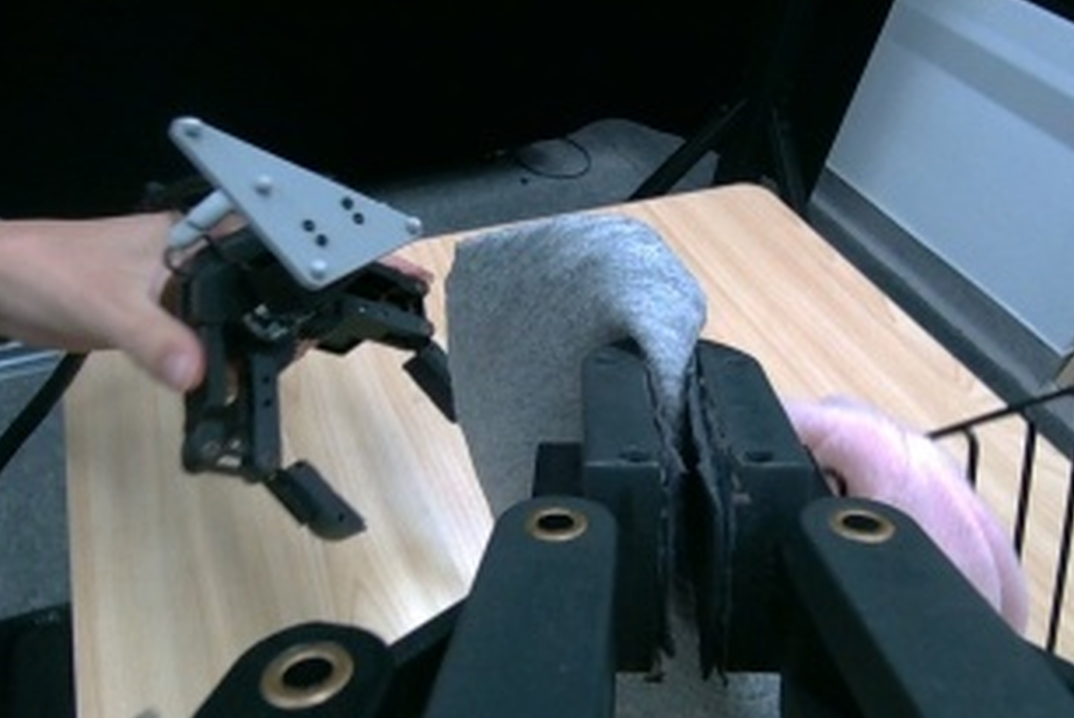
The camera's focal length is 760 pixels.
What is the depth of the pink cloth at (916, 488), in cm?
25.1
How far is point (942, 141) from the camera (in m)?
1.60
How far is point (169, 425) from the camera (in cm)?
45.1
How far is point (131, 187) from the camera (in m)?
1.35
